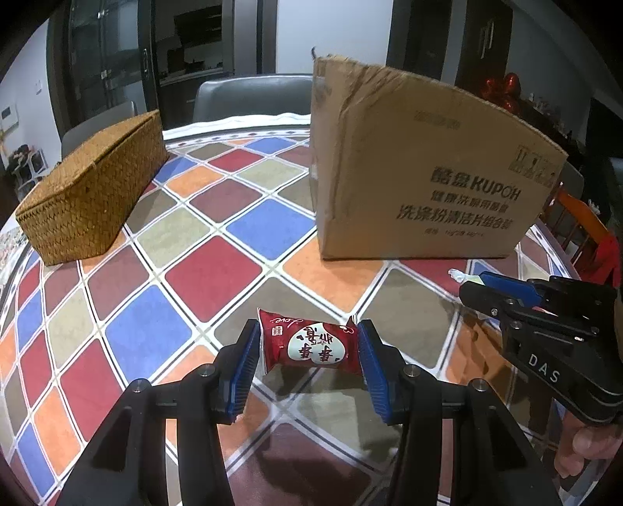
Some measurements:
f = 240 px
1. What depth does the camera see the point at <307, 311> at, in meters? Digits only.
0.171
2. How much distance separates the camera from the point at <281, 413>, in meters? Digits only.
0.124
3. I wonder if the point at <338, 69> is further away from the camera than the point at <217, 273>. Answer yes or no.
No
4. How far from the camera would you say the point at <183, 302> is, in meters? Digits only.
0.169
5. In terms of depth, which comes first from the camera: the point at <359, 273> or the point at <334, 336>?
point at <334, 336>
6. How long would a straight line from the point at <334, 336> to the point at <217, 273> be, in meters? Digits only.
0.122
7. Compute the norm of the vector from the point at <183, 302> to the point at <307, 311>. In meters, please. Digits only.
0.098
